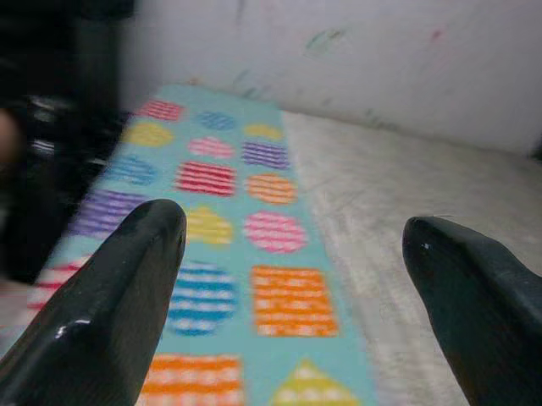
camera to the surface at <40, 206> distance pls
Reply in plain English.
The surface at <40, 206> sits about 31.8 inches away.
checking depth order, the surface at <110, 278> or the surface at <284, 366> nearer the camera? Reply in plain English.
the surface at <110, 278>
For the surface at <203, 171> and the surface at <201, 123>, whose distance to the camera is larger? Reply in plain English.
The farther one is the surface at <201, 123>.
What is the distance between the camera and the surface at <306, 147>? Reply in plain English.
The depth is 43.0 inches.
